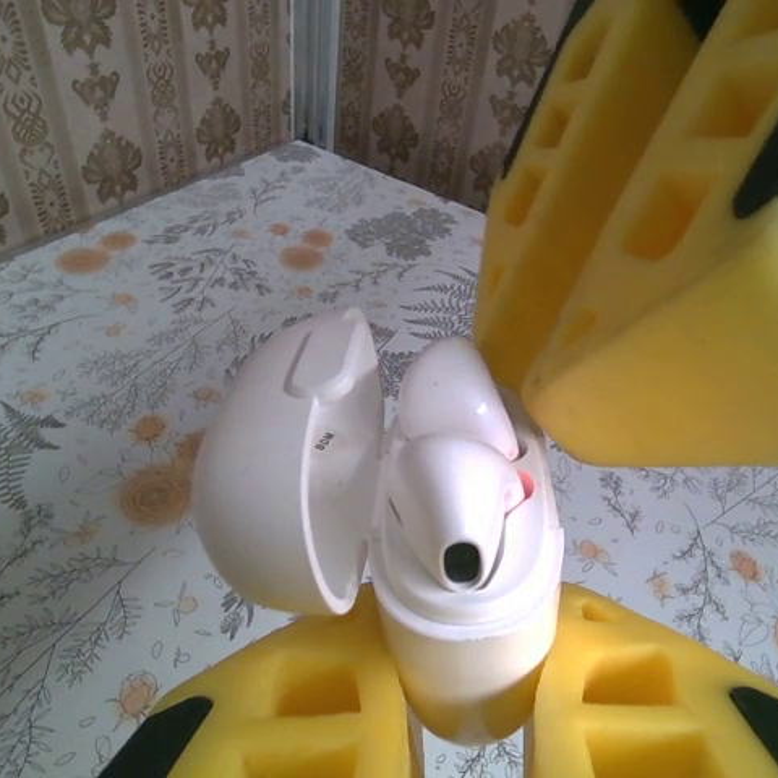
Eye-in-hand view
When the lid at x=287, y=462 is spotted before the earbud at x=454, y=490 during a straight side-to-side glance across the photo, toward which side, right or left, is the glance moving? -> Right.
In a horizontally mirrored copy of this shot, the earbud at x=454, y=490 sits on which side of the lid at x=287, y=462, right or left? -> Left.
